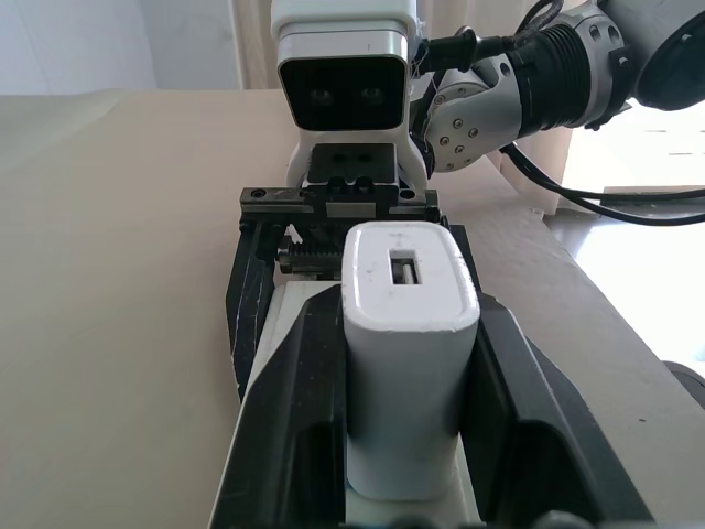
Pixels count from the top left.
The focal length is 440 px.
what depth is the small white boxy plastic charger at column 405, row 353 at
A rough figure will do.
Approximately 7 centimeters.
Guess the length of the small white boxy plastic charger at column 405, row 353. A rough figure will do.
Approximately 6 centimeters.
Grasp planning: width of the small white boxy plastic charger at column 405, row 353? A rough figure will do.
Approximately 2 centimeters.
